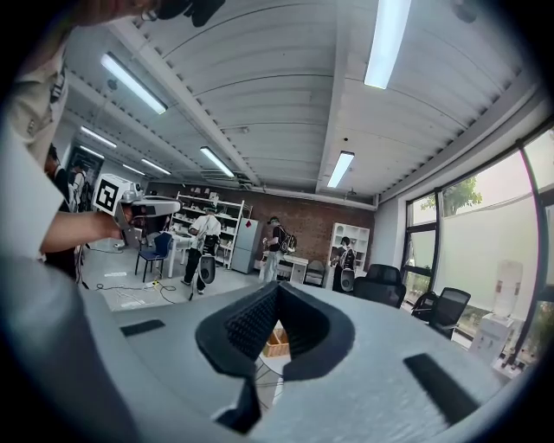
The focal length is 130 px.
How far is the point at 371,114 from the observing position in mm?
1163

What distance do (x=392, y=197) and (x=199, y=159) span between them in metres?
5.461

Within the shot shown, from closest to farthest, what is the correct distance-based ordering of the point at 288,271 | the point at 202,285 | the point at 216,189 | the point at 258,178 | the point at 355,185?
the point at 202,285, the point at 355,185, the point at 288,271, the point at 258,178, the point at 216,189

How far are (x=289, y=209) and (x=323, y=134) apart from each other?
2531 millimetres

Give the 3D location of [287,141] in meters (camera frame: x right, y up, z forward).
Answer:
(0.174, 1.391, 2.165)

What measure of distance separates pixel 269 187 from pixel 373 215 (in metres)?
3.527

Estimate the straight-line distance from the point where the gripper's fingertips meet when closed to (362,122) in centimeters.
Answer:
213.5

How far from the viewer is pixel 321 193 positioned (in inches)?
158.57

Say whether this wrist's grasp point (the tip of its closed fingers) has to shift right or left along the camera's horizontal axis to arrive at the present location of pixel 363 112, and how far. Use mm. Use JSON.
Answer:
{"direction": "right", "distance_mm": 1056}

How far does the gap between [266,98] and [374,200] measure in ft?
11.950

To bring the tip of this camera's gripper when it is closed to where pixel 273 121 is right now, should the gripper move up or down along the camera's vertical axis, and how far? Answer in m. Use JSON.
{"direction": "up", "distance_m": 1.555}

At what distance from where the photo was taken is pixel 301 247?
12.562 feet

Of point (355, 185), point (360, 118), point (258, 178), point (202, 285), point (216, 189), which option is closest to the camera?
point (360, 118)

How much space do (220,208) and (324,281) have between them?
4106 millimetres

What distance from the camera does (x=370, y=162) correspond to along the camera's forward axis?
205.9 centimetres

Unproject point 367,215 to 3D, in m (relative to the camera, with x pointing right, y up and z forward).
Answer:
(2.723, 0.102, 3.546)

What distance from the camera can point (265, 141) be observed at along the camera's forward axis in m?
2.283

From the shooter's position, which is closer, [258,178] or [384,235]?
[384,235]

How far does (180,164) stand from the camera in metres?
3.979

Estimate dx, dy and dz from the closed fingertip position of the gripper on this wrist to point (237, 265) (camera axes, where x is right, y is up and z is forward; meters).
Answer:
(-1.141, -1.275, 3.392)

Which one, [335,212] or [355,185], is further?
[335,212]

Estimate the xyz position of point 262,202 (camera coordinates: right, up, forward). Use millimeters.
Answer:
(-513, 543, 4299)

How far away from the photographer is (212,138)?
6.849ft

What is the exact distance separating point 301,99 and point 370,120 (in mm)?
926

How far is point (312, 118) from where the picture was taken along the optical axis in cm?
154.1

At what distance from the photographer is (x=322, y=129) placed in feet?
5.589

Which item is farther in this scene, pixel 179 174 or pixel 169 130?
pixel 179 174
